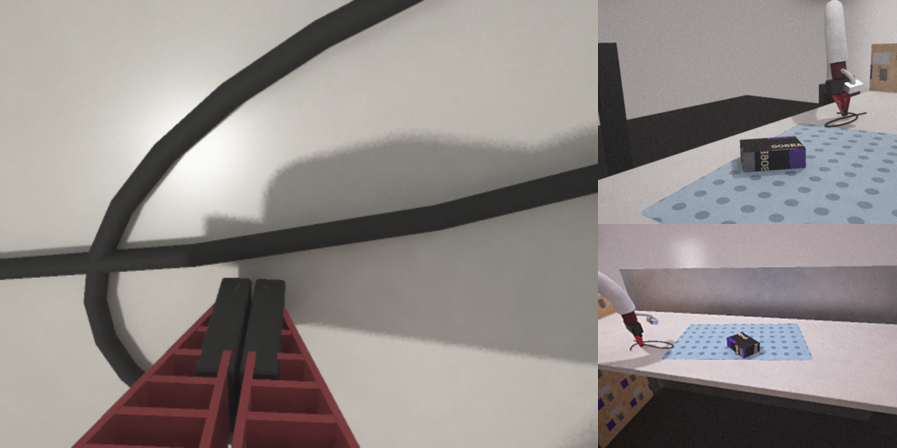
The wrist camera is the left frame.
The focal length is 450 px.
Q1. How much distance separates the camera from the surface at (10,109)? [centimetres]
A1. Its depth is about 10.9 centimeters.

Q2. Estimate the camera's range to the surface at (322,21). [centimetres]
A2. The camera is 8.6 centimeters from the surface at (322,21).

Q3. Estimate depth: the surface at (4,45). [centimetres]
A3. Somewhere near 10.3 centimeters.

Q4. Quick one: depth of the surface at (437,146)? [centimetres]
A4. 9.8 centimeters or so.

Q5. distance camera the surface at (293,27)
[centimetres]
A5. Close to 9.3 centimeters.

